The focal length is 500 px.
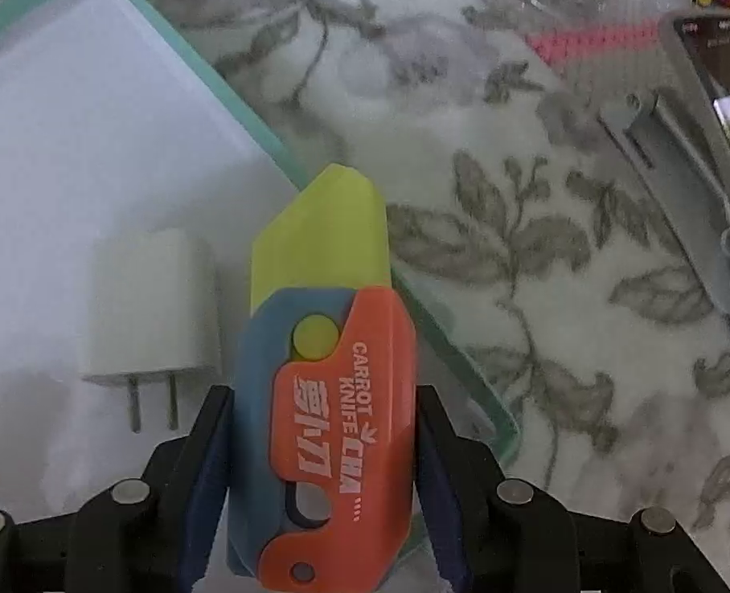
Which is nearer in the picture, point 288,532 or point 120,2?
point 288,532

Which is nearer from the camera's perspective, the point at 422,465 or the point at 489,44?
the point at 422,465

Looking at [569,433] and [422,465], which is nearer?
[422,465]

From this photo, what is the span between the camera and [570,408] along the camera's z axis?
0.521 ft

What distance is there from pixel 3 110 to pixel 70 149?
57mm

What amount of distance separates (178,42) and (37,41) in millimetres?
110

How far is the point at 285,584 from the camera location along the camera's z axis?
0.300ft

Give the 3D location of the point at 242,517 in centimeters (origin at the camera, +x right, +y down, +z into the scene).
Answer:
(-2.6, 4.8, 9.8)

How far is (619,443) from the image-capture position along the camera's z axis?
156mm

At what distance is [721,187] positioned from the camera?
0.171 metres

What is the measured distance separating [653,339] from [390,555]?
133 millimetres

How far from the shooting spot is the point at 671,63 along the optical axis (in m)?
0.148

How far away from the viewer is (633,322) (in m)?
0.169

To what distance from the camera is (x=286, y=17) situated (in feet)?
0.670

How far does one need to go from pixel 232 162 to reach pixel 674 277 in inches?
7.21

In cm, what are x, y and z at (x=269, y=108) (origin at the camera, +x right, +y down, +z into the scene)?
(-3.7, -7.5, 18.7)

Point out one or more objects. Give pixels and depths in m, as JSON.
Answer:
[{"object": "orange-and-blue carrot knife toy", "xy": [330, 402], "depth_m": 0.100}]

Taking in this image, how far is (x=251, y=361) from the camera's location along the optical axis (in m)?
0.106
